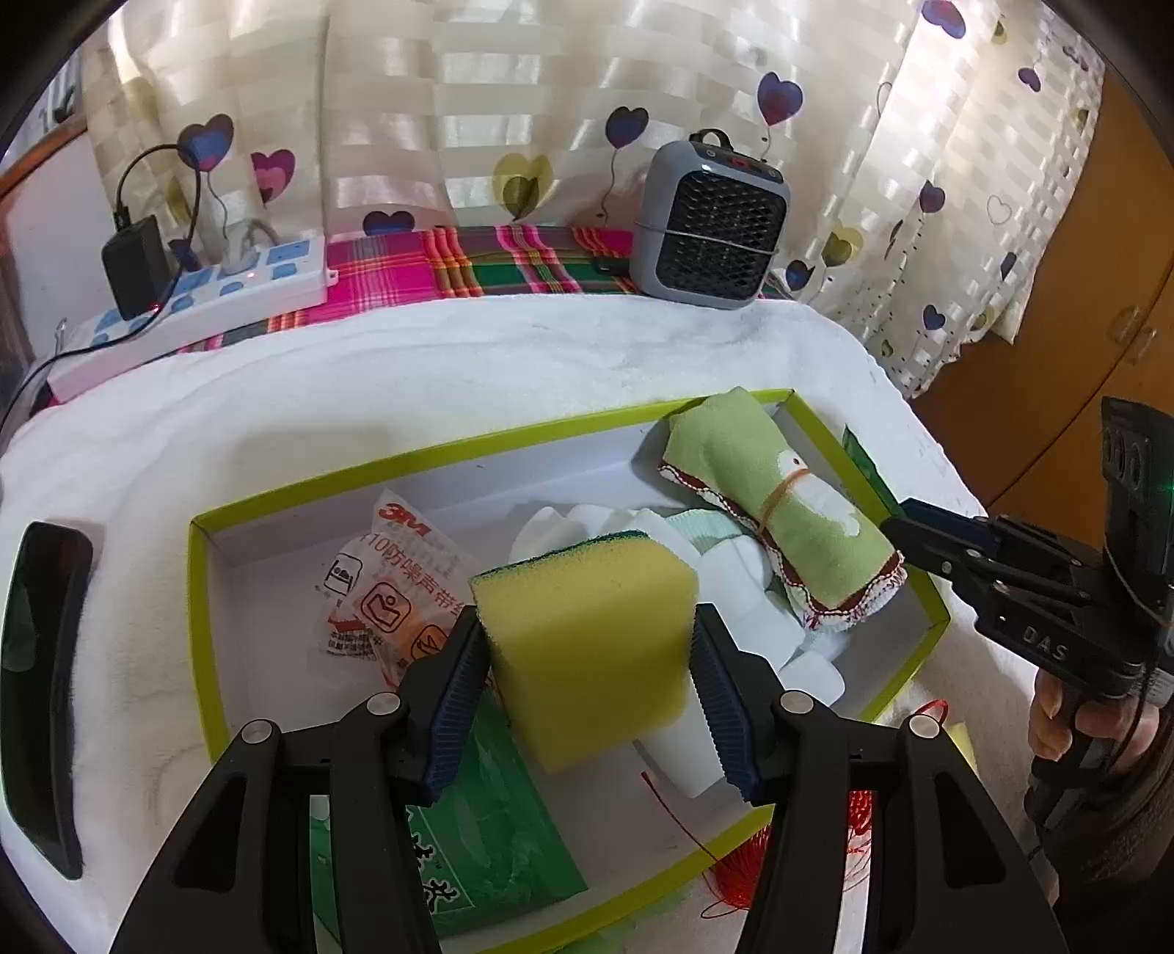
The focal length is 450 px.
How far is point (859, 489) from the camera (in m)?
0.198
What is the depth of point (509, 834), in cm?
9.6
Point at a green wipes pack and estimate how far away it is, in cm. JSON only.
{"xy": [491, 853], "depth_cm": 9.2}
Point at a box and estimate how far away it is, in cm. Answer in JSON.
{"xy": [258, 558], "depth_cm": 13.3}
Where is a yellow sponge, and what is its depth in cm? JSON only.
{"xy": [588, 627], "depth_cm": 9.6}
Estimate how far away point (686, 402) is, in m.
0.188
